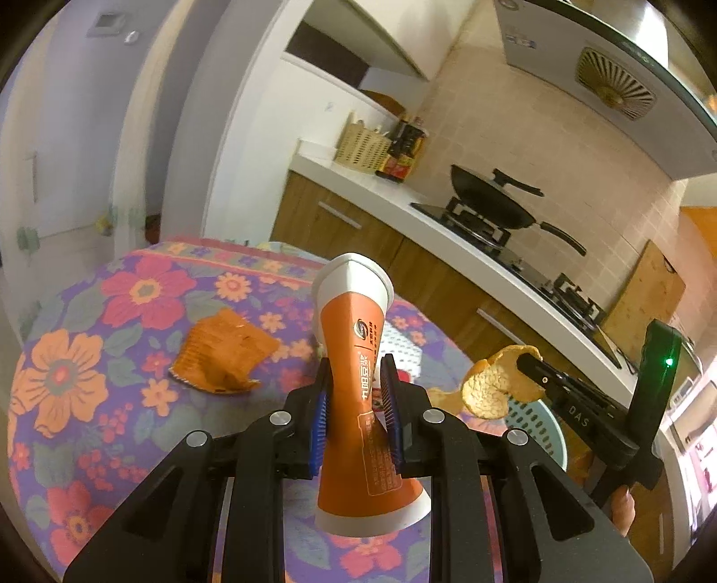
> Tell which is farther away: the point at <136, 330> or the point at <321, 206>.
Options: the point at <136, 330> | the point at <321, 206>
the point at <321, 206>
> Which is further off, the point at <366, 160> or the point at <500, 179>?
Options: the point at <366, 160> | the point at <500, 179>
the point at <366, 160>
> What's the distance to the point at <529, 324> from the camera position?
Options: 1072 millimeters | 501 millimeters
501 millimeters
